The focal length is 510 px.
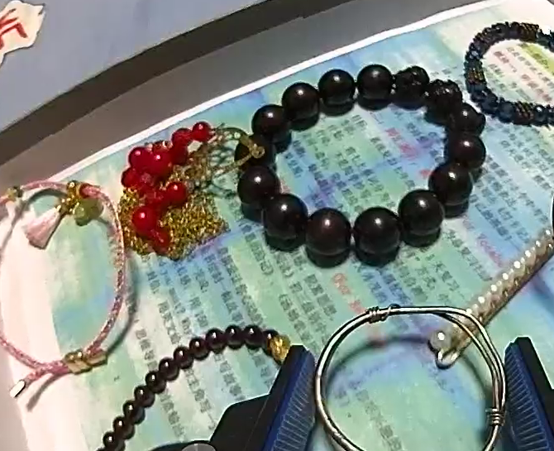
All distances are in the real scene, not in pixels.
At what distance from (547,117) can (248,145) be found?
0.370ft

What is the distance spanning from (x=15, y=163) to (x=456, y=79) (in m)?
0.181

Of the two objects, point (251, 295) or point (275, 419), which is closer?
point (275, 419)

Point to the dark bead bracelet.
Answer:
(363, 165)

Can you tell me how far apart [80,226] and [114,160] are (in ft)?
0.096

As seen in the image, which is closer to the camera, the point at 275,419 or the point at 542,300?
the point at 275,419

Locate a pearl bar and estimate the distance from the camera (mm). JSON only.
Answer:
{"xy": [508, 284], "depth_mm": 137}

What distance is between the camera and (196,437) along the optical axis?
0.435 feet

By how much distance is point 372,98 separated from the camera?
18.8cm

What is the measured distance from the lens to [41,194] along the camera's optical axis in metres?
0.191

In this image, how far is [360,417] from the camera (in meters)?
0.128

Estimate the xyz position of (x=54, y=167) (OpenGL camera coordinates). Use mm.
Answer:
(-91, 23, -192)

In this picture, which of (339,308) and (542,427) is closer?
(542,427)

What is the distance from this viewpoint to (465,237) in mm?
153

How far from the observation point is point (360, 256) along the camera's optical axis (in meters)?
0.156

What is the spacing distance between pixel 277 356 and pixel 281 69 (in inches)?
4.72

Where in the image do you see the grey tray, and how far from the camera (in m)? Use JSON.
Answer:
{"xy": [265, 33], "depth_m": 0.195}

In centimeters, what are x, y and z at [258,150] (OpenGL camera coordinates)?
(-0.7, 2.5, -17.0)

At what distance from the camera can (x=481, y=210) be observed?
0.158 meters

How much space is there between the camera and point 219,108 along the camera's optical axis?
20.0cm
